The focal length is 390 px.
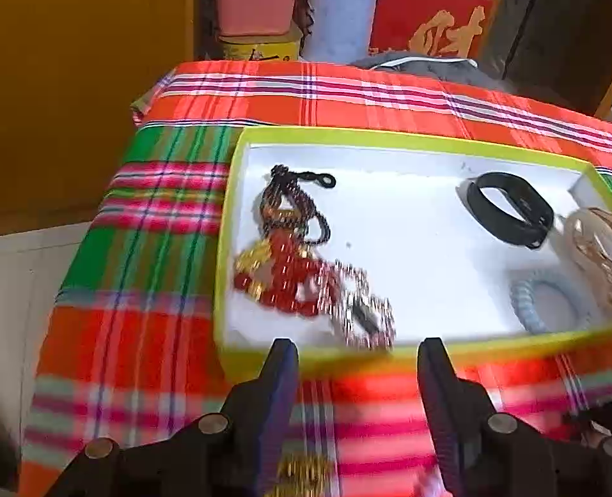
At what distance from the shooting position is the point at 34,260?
0.79m

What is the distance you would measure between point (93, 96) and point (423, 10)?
2.947 ft

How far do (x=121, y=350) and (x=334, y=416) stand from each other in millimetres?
105

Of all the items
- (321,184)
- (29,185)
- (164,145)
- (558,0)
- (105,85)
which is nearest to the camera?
(321,184)

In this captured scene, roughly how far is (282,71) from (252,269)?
24.7 cm

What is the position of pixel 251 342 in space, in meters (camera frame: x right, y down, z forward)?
(-0.026, 0.044, 0.179)

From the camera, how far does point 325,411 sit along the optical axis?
0.16 meters

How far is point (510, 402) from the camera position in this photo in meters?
0.17

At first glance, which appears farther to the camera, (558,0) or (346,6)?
(558,0)

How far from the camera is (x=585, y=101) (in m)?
1.54

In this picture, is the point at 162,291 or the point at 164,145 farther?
the point at 164,145

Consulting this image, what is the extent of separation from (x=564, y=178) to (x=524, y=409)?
0.687 ft

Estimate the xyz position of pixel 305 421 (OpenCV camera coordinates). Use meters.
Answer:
(-0.002, 0.075, 0.160)

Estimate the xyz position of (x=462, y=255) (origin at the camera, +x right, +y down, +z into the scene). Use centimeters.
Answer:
(9.5, 0.4, 22.5)

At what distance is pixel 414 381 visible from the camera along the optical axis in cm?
17.5

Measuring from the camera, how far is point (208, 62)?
1.200ft

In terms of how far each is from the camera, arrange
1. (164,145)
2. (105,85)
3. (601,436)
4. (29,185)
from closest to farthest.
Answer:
(601,436) < (164,145) < (105,85) < (29,185)

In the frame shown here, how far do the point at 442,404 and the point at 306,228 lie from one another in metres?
0.15

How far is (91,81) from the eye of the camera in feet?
1.94

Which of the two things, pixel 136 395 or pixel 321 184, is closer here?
pixel 136 395

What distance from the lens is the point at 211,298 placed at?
19.5 centimetres

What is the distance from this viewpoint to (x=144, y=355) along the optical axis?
0.17 m

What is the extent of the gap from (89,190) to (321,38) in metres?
0.68
